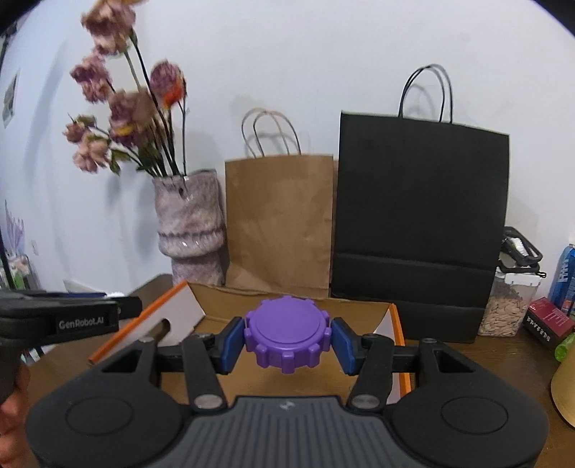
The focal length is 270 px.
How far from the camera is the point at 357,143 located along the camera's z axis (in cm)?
32.2

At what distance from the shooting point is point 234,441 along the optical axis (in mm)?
43

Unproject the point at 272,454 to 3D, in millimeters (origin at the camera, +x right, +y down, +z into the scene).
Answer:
(-3, 36, 40)

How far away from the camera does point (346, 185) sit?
0.343 m

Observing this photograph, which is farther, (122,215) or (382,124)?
(122,215)

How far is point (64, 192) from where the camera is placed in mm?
704

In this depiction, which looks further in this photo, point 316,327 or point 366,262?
point 366,262

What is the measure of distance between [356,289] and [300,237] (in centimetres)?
12.1

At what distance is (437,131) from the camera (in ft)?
0.920

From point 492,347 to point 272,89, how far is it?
58.4cm

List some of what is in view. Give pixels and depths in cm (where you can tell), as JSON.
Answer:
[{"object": "red packet", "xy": [548, 320]}, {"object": "seed jar", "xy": [510, 306], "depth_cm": 31.9}, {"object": "blue can", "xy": [566, 274]}, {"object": "purple notched round cap", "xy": [288, 333], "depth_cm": 13.3}]

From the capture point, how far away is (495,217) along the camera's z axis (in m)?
0.280

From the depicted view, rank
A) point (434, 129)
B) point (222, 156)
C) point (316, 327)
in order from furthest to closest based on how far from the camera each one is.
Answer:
point (222, 156) > point (434, 129) > point (316, 327)

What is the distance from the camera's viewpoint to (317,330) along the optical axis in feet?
0.442

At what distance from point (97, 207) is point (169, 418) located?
861mm

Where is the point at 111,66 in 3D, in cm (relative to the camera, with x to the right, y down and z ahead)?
(-49.9, -54.6, 47.3)

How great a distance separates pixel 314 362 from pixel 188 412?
89 millimetres

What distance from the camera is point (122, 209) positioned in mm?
629
